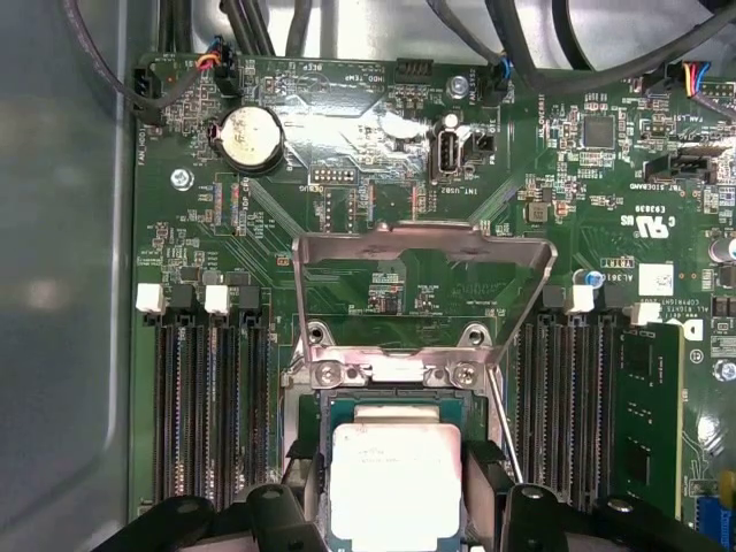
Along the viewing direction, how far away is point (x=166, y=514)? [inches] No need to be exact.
4
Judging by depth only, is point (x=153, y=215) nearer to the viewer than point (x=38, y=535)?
no
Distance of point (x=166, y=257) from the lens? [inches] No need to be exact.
6
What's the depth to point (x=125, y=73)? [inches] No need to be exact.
6
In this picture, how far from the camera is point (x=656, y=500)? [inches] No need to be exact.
5
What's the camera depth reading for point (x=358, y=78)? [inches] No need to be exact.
6
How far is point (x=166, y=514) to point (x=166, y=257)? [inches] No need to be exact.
3
